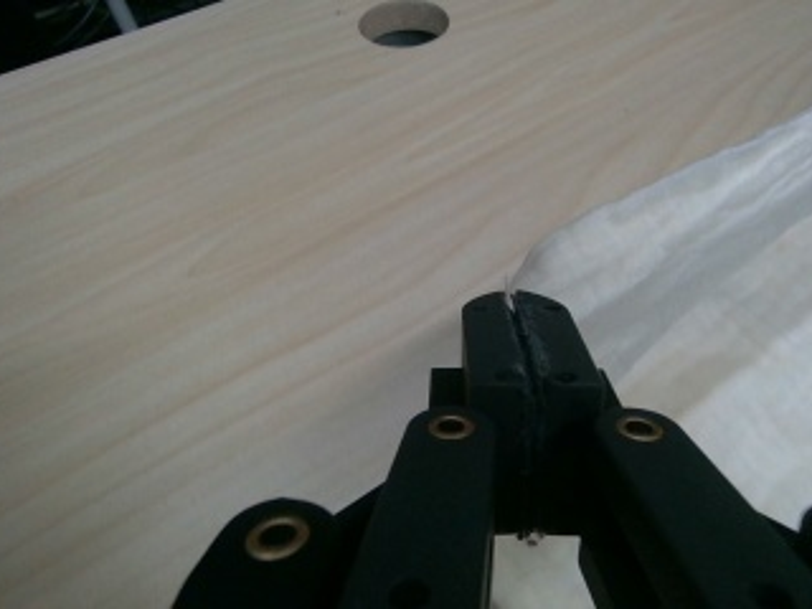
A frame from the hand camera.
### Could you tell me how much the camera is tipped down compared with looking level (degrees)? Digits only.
56

